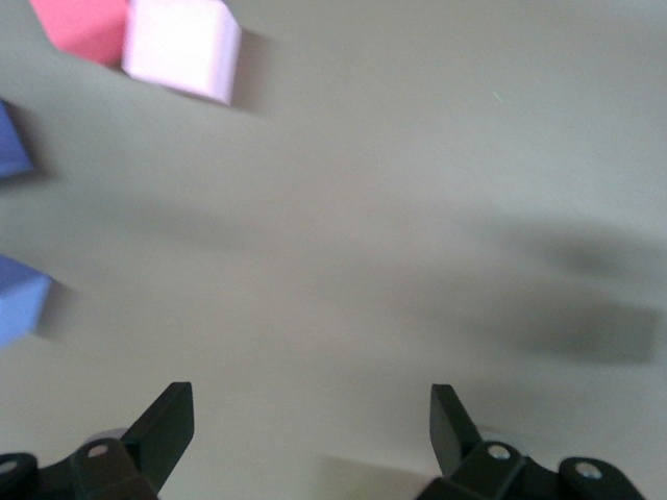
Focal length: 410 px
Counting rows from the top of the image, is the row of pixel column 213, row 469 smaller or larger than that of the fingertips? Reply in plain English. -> The row number is larger for pixel column 213, row 469.
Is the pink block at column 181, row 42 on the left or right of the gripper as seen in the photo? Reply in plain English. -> The answer is left.
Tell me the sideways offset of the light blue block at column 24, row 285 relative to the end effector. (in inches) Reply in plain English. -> Close to 10.5 inches to the left.
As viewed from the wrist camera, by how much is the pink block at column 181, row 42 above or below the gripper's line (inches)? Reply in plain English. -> Nudge it 7.9 inches up.
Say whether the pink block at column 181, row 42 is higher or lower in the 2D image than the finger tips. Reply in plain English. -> In the 2D image, the pink block at column 181, row 42 appears higher than the finger tips.
